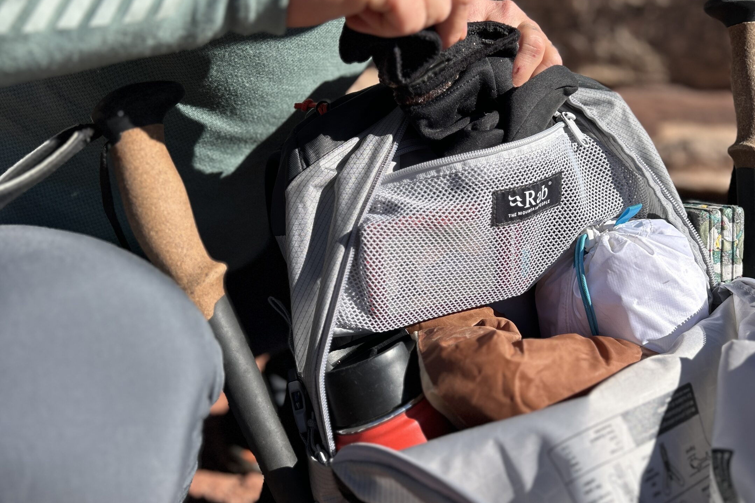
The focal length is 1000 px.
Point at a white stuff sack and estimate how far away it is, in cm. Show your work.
Location: (626, 285)
Edge pixels: (535, 296), (705, 275)
Size in the image = √((705 - 535)² + (296 - 275)²) = 171 px
Real size ≈ 13.1 cm
Depth = focal length · real size / size in the image = 1000 · 13.1 / 171 = 76.6 cm
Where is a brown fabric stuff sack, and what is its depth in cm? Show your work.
Location: (508, 365)
Edge pixels: (420, 367), (651, 353)
Size in the image = √((651 - 420)² + (367 - 353)²) = 231 px
Real size ≈ 15.9 cm
Depth = focal length · real size / size in the image = 1000 · 15.9 / 231 = 68.8 cm
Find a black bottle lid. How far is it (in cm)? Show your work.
Location: (372, 377)
Edge pixels: (330, 414), (414, 342)
Size in the image = √((414 - 330)² + (414 - 342)²) = 111 px
Real size ≈ 7.8 cm
Depth = focal length · real size / size in the image = 1000 · 7.8 / 111 = 70.3 cm
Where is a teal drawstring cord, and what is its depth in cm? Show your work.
Location: (581, 267)
Edge pixels: (591, 334), (632, 205)
Size in the image = √((632 - 591)² + (334 - 205)²) = 135 px
Real size ≈ 10.6 cm
Depth = focal length · real size / size in the image = 1000 · 10.6 / 135 = 78.5 cm
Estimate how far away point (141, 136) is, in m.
0.68
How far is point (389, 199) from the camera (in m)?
0.73
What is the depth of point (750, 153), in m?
0.85
